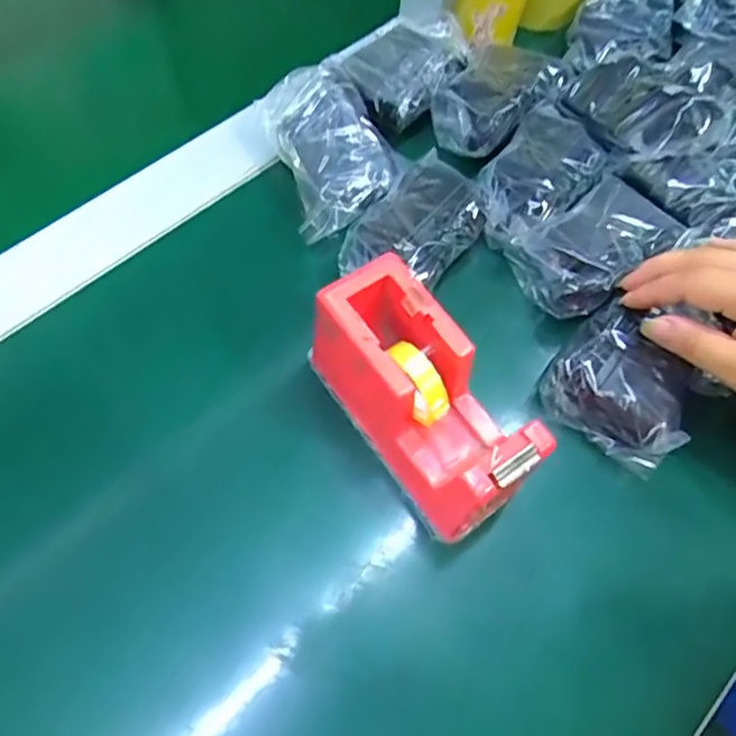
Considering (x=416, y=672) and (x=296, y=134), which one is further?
(x=296, y=134)

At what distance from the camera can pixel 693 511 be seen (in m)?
0.36

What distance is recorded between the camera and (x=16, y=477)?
0.41 m

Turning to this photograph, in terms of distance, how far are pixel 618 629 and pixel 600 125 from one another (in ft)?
1.05

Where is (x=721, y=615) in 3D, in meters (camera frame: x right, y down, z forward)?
(0.182, 0.127, 0.334)

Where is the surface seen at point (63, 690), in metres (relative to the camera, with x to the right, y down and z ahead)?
(-0.186, 0.197, 0.397)

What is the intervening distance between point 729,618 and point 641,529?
5.8cm

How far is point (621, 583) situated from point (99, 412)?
329mm

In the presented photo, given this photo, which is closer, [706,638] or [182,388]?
[706,638]

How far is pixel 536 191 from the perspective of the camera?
40.1 cm

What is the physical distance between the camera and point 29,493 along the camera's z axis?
1.375 feet

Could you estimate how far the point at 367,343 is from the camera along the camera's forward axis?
0.995 ft

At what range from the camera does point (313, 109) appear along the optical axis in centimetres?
42.2

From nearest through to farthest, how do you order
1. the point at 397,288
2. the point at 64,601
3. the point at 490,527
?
1. the point at 397,288
2. the point at 490,527
3. the point at 64,601

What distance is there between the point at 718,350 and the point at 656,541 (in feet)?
0.35

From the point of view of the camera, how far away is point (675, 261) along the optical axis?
0.35 metres

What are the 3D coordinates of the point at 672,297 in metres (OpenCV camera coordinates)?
(0.161, -0.037, 0.344)

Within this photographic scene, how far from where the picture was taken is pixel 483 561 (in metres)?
0.35

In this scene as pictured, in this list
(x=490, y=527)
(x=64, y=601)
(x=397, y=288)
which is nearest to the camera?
(x=397, y=288)

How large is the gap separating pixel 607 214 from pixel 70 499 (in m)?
0.39

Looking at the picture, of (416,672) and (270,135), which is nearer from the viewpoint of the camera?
(416,672)

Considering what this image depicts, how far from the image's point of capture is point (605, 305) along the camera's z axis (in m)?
0.38

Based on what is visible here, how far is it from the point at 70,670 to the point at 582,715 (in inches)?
11.89
